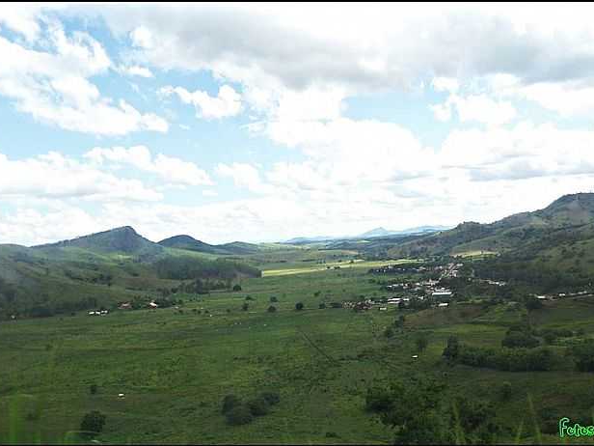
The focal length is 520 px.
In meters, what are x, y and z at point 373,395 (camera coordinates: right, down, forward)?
(10.94, 24.48, 72.97)

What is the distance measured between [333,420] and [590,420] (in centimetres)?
3207

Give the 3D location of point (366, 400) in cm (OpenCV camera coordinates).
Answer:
(1016, 2561, 7433)

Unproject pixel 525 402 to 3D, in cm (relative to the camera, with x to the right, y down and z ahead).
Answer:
(3222, 2527, 7126)

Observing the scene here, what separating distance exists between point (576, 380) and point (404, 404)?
38445 mm

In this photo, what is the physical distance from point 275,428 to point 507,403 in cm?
3357

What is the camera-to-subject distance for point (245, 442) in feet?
191

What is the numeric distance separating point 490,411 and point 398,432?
2050 cm

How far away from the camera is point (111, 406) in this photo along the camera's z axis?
81598 mm

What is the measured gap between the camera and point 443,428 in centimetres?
4073

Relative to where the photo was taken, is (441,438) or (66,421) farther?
(66,421)

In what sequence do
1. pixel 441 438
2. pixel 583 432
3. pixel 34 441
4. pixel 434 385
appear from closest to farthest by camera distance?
1. pixel 34 441
2. pixel 441 438
3. pixel 583 432
4. pixel 434 385

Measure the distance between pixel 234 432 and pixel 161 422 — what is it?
38.9ft

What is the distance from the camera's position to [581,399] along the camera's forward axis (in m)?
66.9

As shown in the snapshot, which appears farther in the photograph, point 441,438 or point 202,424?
point 202,424

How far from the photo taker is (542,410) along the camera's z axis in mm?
66252

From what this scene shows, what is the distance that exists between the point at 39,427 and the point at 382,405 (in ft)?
200

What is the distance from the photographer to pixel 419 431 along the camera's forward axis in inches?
1512

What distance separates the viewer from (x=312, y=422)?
226 ft

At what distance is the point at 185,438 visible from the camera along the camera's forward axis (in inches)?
2425

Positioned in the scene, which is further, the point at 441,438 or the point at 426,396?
the point at 426,396

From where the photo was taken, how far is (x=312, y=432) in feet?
207

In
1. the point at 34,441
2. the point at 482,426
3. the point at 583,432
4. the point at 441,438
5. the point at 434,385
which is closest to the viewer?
the point at 34,441
